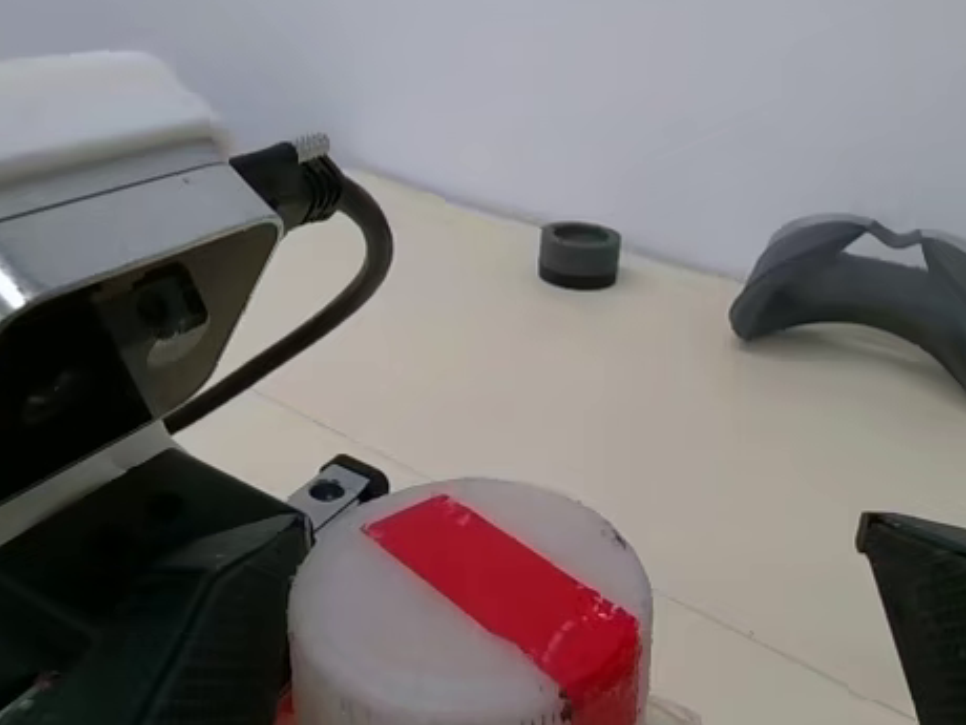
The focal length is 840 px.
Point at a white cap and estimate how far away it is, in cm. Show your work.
Pixel: (473, 612)
Opposite edges: (292, 669), (647, 669)
Size in the image = 647 − 292 = 355 px
Real size ≈ 4.0 cm
Depth = focal length × real size ÷ size in the image = 840 × 4.0 ÷ 355 = 9.5 cm
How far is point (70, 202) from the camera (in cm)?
9.1
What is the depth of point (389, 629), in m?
0.088
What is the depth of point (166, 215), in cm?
9.8
